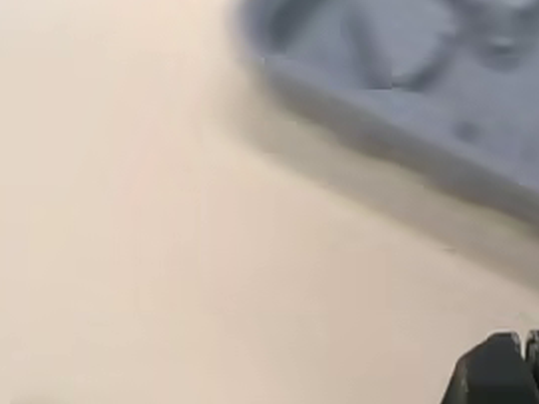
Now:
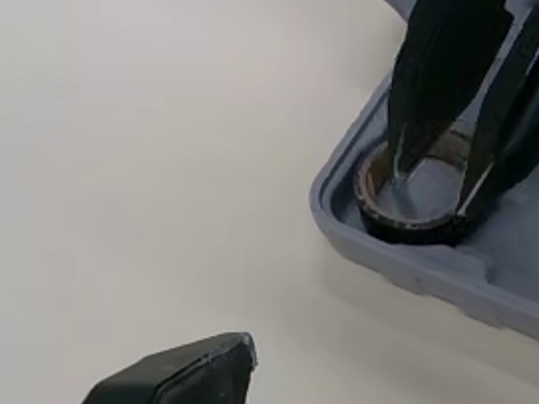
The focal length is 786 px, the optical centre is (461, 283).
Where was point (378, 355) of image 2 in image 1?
[314, 226]
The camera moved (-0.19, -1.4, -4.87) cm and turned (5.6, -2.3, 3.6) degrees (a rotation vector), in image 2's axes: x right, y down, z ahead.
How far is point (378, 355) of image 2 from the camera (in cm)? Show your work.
In image 1: (314, 226)
Lens distortion: small
Corrected for the turn = (314, 226) rotated by (-5.6, 2.3, -3.6) degrees = (346, 311)
Shift in y = 311 - 355 = -44 px
Pixels from centre = 311 - 283 = 28 px
Depth = (focal length * move down - pixels from centre * move ahead) / shift = (786 * (-1.4) - 28 * (-4.87)) / (-44) = (-1100.4 - (-136.36)) / (-44) = -964.04 / (-44) = 21.9 cm
